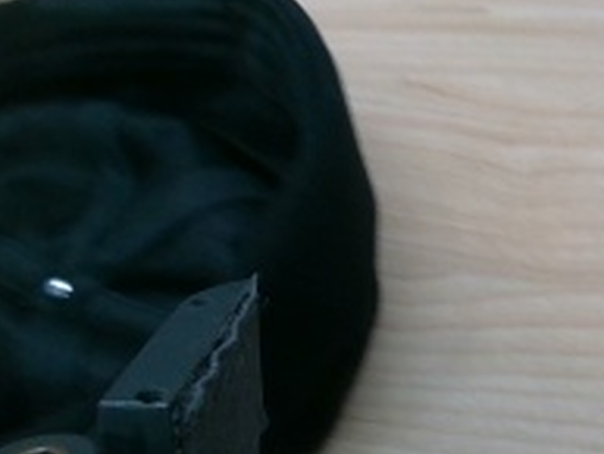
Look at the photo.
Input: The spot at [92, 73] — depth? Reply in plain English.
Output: Estimated at 9.9 in.
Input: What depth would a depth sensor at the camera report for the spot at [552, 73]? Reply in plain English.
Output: Estimated at 10.1 in.
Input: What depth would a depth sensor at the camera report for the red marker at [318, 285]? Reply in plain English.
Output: I can't see the red marker here.
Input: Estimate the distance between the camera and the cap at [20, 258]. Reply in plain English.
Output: Roughly 8.6 in.
